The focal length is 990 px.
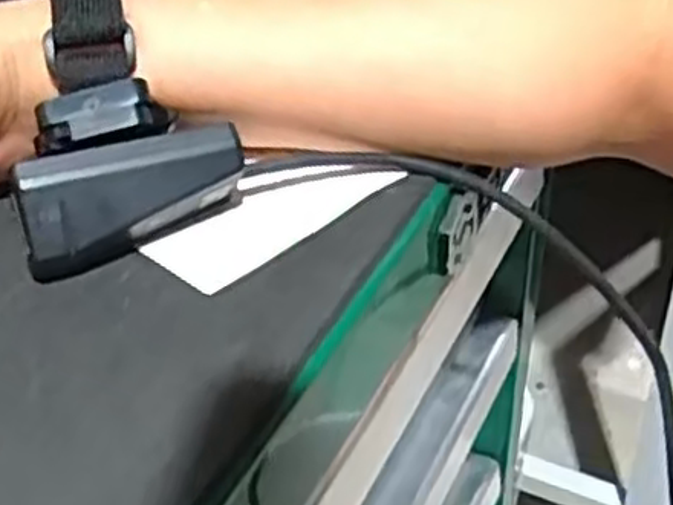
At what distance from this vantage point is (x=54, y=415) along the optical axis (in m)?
0.252

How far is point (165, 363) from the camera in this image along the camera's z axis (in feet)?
0.868

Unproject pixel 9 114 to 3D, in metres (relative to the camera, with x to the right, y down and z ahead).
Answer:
(-0.104, -0.044, 0.306)

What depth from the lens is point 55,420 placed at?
25.1 centimetres

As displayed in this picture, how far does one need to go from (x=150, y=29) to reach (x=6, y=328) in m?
0.103

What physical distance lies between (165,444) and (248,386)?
0.027 meters

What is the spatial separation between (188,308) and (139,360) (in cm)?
2.3

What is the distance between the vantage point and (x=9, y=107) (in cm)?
29.9

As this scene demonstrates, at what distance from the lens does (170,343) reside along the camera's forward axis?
27.1 cm

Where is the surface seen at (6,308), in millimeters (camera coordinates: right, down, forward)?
(-97, 16, 287)

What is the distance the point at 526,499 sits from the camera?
1272 millimetres

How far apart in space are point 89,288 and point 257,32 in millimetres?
96

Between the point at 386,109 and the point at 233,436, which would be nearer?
the point at 233,436

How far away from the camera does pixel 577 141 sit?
339mm

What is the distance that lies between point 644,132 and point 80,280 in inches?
7.52

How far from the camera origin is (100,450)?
243 millimetres

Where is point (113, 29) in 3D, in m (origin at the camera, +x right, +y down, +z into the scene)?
(-0.069, -0.069, 0.299)

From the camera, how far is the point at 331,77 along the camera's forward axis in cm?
31.4

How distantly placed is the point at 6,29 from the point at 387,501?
0.237 metres
